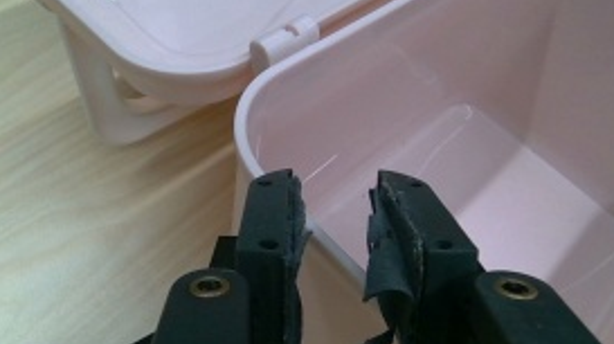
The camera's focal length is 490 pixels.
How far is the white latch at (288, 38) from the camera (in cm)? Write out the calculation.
Real span ≈ 2.0 cm
Endpoints: (252, 59), (315, 24)
Span in the image = sqrt((315 - 252)^2 + (59 - 24)^2) = 72 px
Distance from the camera = focal length * real span / span in the image = 490 * 2.0 / 72 = 13.6 cm
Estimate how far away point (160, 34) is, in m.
0.17
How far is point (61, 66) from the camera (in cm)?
27.9
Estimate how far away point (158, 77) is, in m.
0.14
